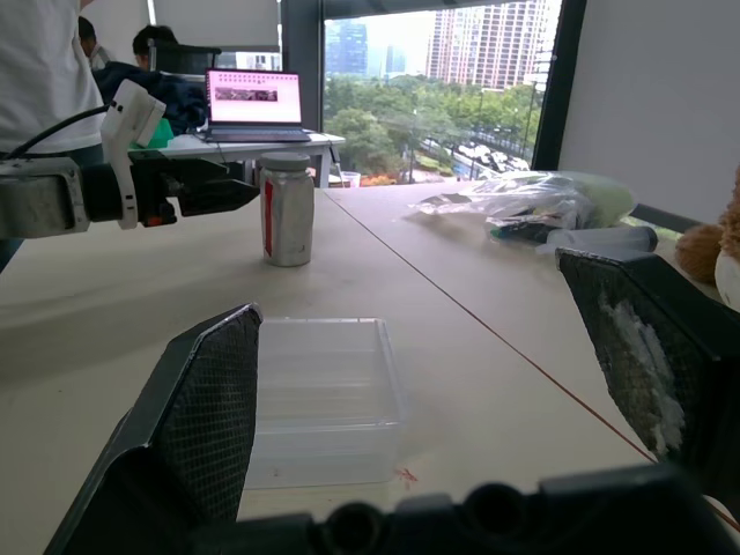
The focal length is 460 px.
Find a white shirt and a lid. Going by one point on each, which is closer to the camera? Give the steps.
White shirt: at (47, 83), depth ≈ 93.3 cm
Lid: at (273, 161), depth ≈ 43.7 cm
Compare the depths: 43.7 < 93.3
Answer: lid
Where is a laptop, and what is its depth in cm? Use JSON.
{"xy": [252, 104], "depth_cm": 146.8}
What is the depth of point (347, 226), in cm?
62.3
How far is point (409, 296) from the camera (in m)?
0.443
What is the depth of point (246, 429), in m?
0.083
